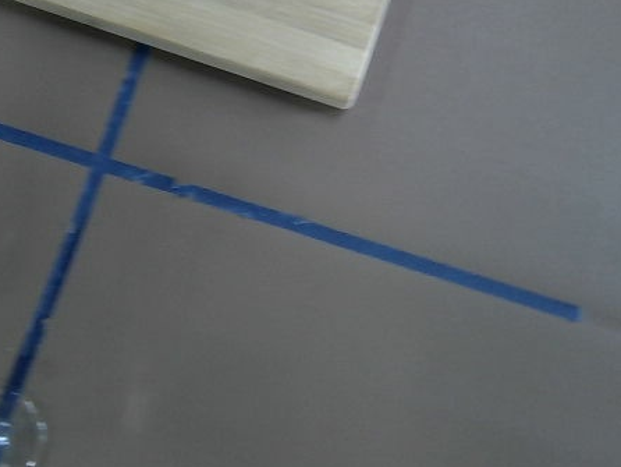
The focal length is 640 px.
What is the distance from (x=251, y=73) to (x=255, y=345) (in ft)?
0.56

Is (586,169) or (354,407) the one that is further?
(586,169)

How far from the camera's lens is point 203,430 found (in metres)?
0.40

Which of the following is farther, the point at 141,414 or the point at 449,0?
the point at 449,0

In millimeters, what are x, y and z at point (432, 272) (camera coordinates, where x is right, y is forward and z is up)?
(78, 419, -25)

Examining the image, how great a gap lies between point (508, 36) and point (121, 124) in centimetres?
26.6

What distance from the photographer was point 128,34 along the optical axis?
40.3cm

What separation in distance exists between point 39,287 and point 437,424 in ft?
0.86

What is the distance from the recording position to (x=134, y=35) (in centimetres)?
40.3

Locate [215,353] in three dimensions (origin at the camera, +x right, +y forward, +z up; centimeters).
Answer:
(-5.9, 40.0, -7.4)

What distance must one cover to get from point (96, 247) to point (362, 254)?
168 millimetres

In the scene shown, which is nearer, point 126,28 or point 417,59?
point 126,28

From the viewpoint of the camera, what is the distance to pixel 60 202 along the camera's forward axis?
1.307ft

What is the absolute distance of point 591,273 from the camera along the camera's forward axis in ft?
1.41

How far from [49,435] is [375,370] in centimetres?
20.2

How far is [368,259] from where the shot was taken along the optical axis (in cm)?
41.6

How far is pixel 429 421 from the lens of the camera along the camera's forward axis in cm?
41.0

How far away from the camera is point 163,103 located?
411mm

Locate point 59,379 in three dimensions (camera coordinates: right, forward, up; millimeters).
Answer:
(-153, 388, -89)

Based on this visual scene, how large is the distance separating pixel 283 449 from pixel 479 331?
14.3 cm

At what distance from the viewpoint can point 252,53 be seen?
40.3 cm
